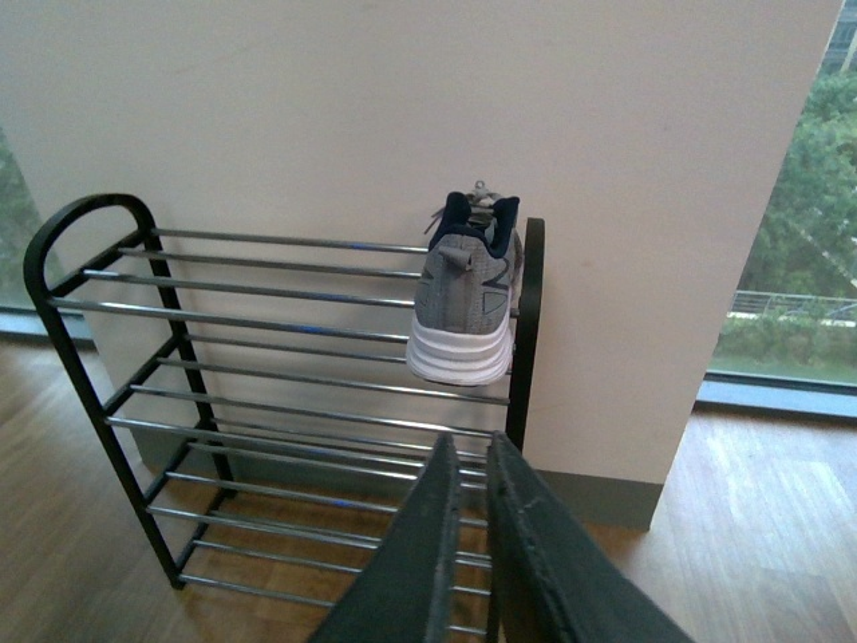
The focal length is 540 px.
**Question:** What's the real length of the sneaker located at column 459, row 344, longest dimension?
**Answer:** 14.1 cm

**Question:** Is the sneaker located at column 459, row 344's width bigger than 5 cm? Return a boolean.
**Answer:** true

